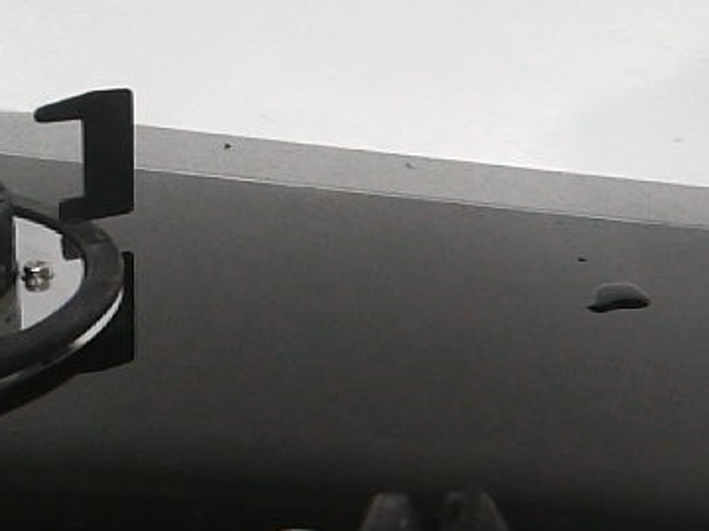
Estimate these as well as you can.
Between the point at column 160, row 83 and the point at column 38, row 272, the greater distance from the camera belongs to the point at column 160, row 83.
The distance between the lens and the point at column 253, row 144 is 56.7 centimetres.
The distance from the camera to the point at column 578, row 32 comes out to 53.9 centimetres.
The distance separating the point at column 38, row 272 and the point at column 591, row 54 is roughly 32.9 centimetres.
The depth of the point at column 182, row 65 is 56.4 centimetres.
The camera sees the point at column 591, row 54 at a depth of 54.4 centimetres.
